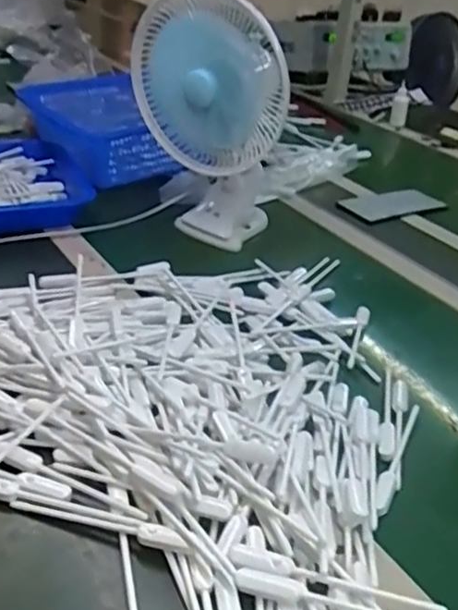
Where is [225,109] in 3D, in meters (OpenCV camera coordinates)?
(-0.004, -0.242, 0.785)

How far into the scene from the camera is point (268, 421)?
532 mm

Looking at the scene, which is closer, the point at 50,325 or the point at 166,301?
the point at 50,325

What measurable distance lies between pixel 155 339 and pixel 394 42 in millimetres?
1471

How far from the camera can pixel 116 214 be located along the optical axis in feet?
2.896

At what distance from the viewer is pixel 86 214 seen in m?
0.865

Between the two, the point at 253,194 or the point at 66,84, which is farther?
the point at 66,84

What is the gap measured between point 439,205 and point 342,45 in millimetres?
713

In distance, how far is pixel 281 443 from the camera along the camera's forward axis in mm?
508

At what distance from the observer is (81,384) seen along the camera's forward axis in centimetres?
55.3

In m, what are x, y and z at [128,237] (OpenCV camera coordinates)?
(-0.142, -0.096, 0.898)

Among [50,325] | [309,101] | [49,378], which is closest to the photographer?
[49,378]

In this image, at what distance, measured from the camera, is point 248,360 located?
62.4 centimetres

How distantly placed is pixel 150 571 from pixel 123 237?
0.548 metres

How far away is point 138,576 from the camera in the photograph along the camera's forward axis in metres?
0.432

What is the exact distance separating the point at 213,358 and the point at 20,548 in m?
0.255

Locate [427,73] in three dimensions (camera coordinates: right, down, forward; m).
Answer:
(0.604, -0.704, 1.924)

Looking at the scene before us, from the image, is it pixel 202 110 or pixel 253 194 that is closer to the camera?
pixel 202 110

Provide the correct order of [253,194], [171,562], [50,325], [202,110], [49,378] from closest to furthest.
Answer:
[171,562] < [49,378] < [50,325] < [202,110] < [253,194]

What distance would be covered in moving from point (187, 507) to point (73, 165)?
73.6cm

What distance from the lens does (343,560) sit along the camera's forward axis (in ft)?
1.461

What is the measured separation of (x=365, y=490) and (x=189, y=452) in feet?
0.479

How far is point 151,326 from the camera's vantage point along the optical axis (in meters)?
0.653
